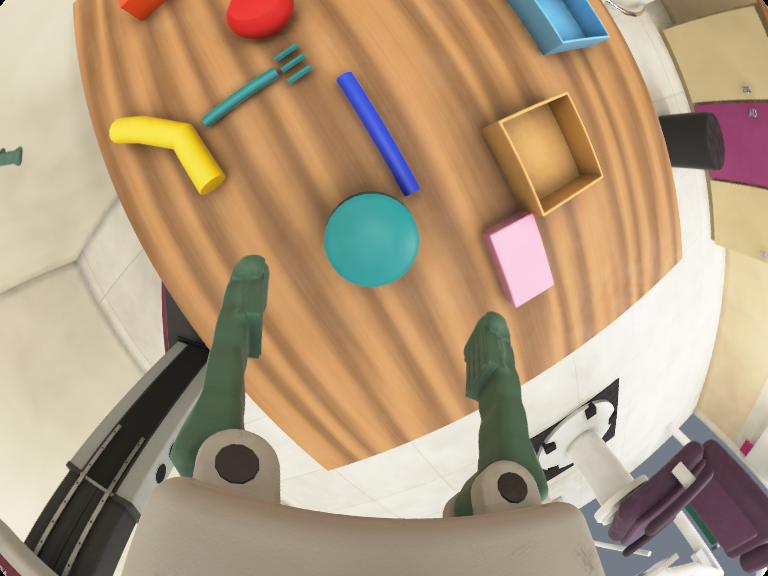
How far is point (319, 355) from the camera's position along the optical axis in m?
0.287

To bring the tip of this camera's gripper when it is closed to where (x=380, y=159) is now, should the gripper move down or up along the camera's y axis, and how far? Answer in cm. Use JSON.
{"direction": "up", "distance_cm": 12.1}

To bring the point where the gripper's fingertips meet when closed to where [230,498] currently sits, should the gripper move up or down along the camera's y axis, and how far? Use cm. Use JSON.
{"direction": "down", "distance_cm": 2.2}

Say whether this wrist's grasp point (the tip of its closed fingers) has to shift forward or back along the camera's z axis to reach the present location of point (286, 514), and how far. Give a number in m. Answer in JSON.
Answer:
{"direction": "back", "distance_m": 0.103}

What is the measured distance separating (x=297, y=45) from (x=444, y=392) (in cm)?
38.8

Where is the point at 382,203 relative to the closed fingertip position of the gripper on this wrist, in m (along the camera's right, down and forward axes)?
(0.004, -0.066, 0.048)

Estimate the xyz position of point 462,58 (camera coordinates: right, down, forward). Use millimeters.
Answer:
(73, -214, 201)

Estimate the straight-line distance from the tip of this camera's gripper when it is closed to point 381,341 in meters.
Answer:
0.157

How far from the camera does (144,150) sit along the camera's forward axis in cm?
20.1

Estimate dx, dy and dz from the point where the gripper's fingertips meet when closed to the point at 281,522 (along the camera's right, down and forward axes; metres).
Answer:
(-0.010, 0.024, -0.105)

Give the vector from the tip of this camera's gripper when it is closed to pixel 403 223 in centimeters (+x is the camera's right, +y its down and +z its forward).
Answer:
(1.8, -5.3, 5.3)

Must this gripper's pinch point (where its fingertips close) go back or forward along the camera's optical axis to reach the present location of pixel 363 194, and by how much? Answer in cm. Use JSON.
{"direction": "forward", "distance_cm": 4.9}

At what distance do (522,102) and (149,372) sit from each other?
1043 mm

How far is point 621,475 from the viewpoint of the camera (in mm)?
1013

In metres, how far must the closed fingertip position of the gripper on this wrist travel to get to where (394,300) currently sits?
0.138

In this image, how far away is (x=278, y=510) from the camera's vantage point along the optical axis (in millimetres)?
32

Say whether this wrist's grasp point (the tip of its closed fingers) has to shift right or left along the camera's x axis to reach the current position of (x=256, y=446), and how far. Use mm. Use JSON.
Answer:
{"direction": "left", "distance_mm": 22}

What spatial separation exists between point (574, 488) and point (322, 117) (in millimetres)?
3339

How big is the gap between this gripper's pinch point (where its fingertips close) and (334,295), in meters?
0.138

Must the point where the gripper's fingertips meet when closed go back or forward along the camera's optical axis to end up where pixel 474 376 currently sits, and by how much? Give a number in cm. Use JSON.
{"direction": "back", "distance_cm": 2.3}
